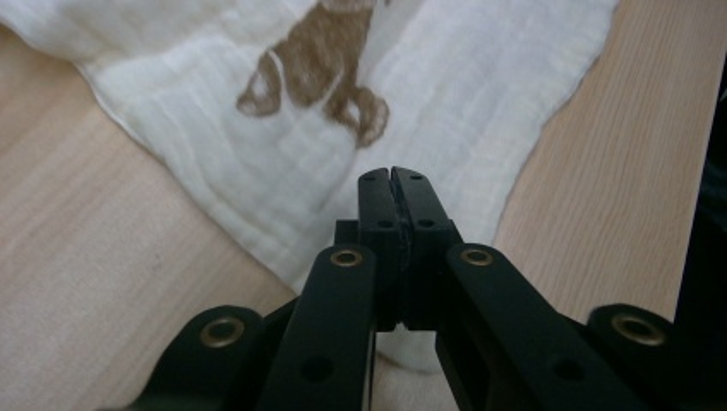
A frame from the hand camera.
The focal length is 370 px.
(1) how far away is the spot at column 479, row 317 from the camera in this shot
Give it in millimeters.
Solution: 61 mm
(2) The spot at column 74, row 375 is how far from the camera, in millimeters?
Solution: 92 mm
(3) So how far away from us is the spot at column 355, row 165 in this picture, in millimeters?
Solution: 125 mm
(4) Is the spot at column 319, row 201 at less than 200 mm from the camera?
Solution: yes
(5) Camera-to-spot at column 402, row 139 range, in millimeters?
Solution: 132 mm
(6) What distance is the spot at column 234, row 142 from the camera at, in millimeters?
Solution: 120 mm
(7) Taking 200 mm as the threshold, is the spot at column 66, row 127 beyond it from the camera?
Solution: no
